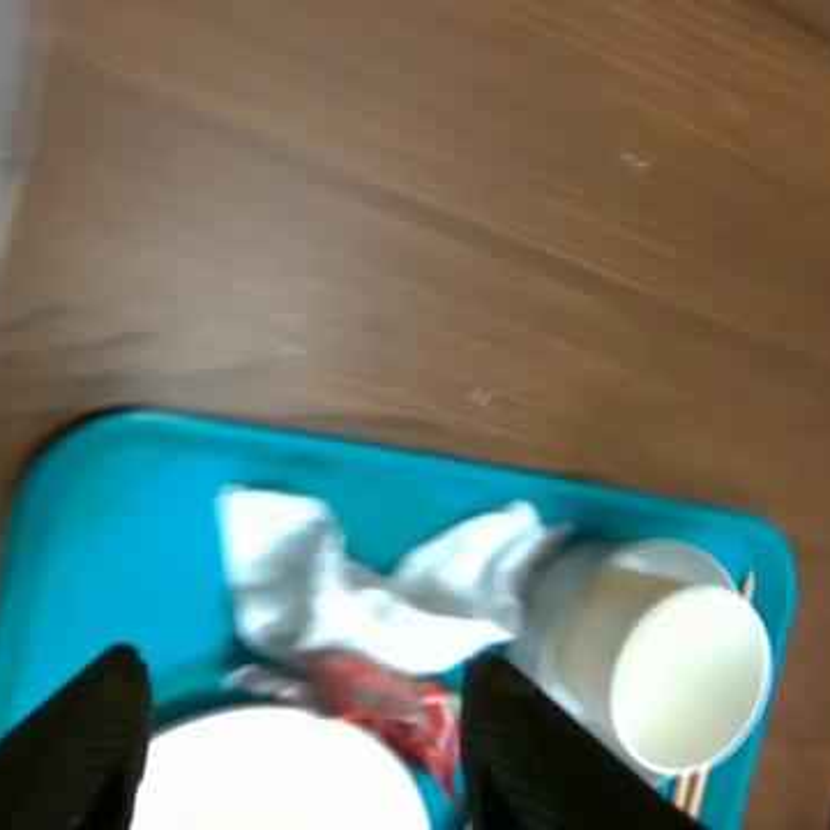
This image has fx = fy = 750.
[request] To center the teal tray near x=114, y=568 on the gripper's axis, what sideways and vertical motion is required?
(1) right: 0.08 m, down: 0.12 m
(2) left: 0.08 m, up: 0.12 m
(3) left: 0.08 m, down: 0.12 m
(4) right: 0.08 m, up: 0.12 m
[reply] 3
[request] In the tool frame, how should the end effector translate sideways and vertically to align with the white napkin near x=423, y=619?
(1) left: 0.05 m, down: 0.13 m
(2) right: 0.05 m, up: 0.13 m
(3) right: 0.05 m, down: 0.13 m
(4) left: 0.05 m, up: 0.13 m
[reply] 3
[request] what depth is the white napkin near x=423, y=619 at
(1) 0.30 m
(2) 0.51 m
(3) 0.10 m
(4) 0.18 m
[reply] 1
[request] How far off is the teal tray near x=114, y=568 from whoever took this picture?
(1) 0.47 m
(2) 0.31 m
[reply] 2
